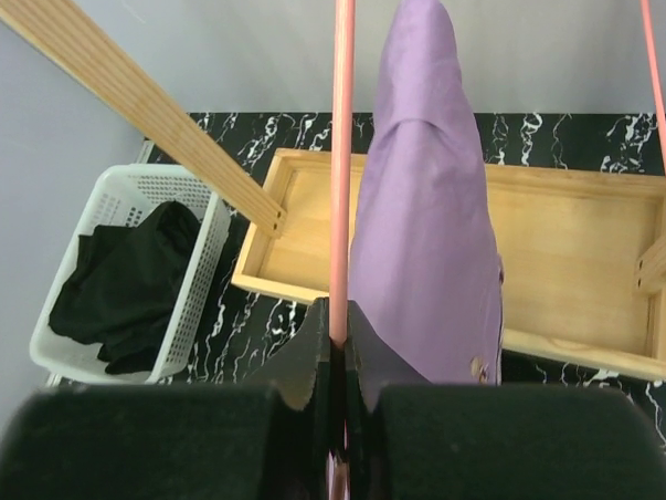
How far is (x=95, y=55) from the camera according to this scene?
37.6cm

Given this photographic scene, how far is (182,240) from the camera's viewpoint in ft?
2.204

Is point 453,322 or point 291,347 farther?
point 453,322

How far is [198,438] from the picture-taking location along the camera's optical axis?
31 mm

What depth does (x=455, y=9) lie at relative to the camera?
51.3cm

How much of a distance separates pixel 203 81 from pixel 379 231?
0.716 metres

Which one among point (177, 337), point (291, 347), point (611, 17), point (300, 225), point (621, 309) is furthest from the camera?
point (300, 225)

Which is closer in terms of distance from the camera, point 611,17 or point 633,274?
point 611,17

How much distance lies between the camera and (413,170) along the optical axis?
0.618ft

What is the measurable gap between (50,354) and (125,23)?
1.741 feet

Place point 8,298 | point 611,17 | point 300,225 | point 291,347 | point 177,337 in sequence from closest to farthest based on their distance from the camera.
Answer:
point 291,347, point 611,17, point 177,337, point 300,225, point 8,298

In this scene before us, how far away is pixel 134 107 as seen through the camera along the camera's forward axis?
423mm

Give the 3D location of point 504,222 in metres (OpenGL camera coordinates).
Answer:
(0.242, 0.038, -0.604)

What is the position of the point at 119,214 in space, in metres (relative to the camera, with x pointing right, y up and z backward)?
(-0.389, 0.065, -0.794)

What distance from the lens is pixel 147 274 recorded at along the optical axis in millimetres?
686

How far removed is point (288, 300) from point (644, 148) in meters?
0.552

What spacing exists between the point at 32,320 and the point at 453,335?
87.7cm

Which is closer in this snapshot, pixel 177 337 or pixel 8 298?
pixel 177 337

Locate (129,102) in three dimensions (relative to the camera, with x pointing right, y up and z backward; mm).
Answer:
(-195, 142, -417)

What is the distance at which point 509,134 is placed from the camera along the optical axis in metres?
0.652

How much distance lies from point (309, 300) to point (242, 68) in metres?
0.405

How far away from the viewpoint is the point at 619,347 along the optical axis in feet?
1.656

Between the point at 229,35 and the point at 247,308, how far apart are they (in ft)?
1.373
